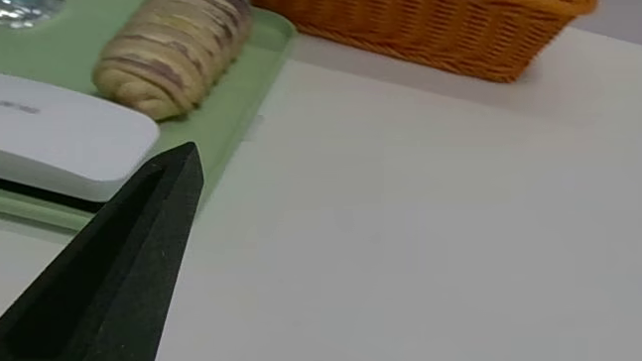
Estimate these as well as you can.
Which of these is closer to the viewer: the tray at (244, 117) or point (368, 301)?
point (368, 301)
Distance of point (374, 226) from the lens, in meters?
I'd say 0.354 meters.
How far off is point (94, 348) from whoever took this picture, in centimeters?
Roughly 8.3 centimeters from the viewpoint.
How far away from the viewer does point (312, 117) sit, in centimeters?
43.3 centimeters or so.
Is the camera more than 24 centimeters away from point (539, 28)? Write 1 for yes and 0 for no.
1
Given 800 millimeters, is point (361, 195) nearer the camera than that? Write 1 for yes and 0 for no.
1
